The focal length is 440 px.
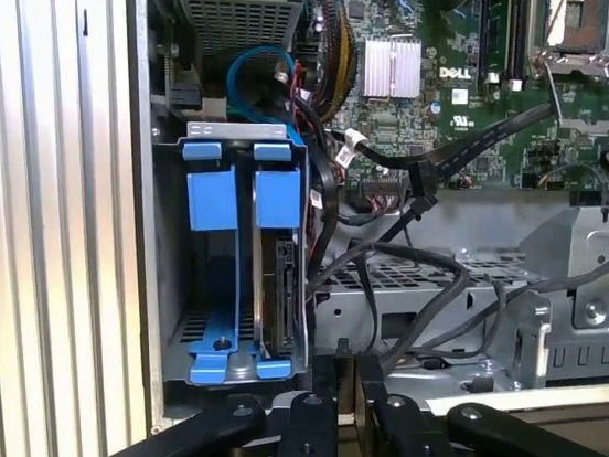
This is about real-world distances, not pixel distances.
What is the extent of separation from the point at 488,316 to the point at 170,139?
212 millimetres

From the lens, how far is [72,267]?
0.343 metres

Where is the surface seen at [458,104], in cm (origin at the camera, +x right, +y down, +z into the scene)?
(12.4, -10.0, 34.9)

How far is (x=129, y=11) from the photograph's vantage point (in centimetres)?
17.3

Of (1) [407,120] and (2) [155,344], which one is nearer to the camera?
(2) [155,344]

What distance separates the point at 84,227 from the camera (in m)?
0.340

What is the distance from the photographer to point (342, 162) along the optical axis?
10.21 inches

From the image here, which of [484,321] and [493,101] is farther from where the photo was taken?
[493,101]

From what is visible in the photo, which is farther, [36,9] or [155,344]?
[36,9]

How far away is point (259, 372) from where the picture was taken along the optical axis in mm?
206

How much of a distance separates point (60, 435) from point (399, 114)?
1.247 ft

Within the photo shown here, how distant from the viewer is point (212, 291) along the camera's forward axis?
345mm

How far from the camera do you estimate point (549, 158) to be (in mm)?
363

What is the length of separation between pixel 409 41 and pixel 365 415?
294mm

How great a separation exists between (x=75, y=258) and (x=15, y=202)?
0.060 m

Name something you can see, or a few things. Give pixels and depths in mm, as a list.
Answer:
- disk (281,288): 213 mm

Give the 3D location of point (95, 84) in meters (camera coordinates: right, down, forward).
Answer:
(-0.158, -0.109, 0.331)

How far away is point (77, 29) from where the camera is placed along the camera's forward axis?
0.325 m
